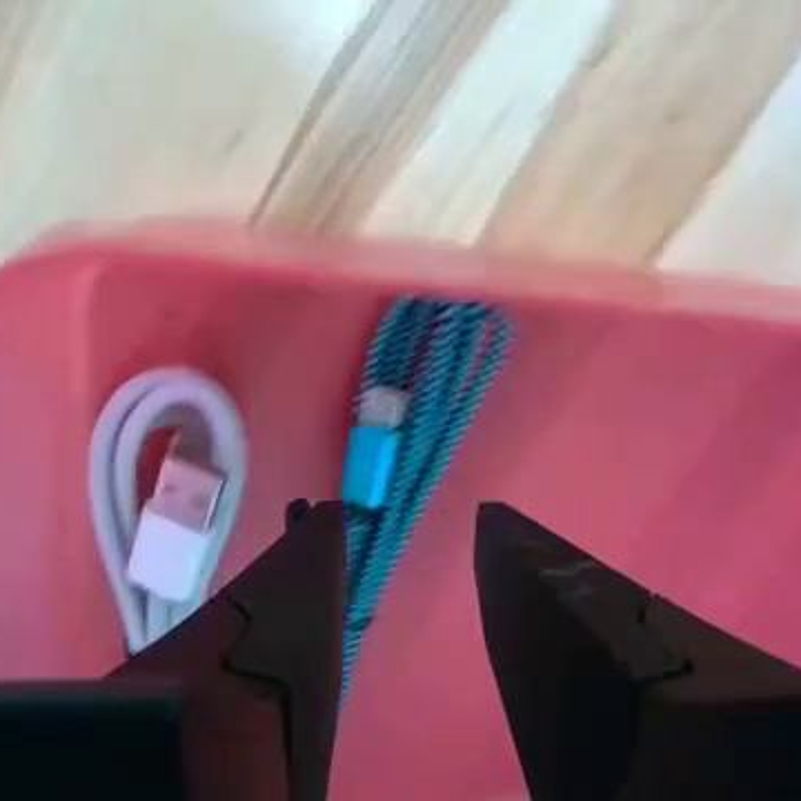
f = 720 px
| gap fingertips the teal connector at <370, 441> | 4 cm. |
